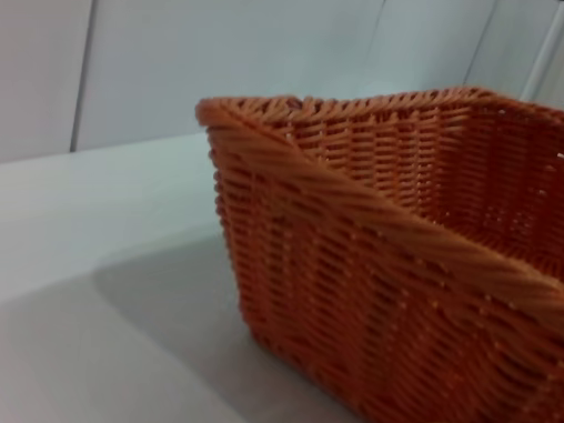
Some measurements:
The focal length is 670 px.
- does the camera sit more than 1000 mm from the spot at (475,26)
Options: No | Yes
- No
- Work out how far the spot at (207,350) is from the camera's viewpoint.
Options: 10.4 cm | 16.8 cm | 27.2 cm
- 27.2 cm
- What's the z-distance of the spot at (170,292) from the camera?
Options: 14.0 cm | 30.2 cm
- 30.2 cm
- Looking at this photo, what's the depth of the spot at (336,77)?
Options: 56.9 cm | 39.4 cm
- 56.9 cm
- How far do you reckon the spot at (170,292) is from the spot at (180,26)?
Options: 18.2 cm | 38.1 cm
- 18.2 cm
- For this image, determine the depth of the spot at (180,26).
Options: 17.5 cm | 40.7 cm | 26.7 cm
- 40.7 cm
